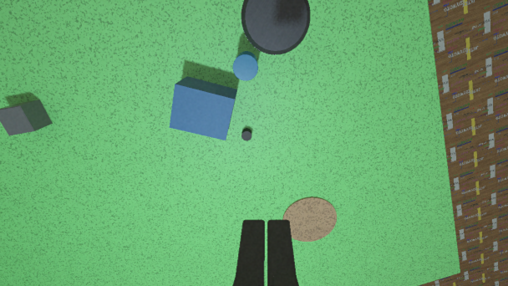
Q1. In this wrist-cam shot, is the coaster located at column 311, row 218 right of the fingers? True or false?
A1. True

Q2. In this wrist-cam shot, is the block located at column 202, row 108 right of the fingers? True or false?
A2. False

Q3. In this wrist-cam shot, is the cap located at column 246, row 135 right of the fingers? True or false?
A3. False

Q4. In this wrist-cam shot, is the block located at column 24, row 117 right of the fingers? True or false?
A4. False

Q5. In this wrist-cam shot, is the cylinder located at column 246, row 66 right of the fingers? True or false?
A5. False

